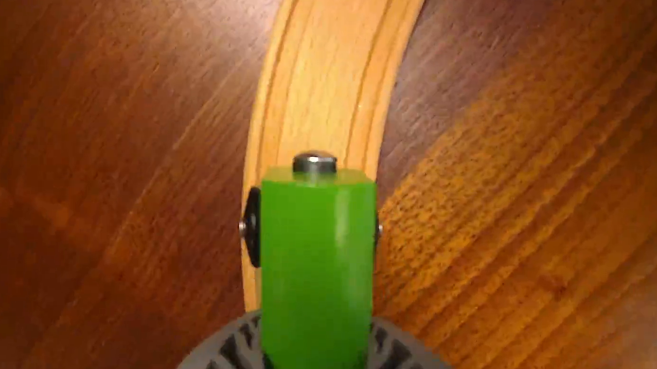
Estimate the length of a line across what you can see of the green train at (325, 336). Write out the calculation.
Real size ≈ 2.5 cm
Endpoints: (259, 336), (368, 336)
Size in pixels = 368 - 259 = 109 px
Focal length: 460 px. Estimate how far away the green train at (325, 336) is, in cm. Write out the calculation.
Distance from the camera = focal length × real size / size in pixels = 460 × 2.5 / 109 = 10.6 cm
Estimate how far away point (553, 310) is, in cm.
15.3
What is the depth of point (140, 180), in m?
0.15
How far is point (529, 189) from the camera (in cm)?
15.0
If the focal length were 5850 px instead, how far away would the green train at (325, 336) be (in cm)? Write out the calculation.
Distance from the camera = focal length × real size / size in pixels = 5850 × 2.5 / 109 = 134.2 cm
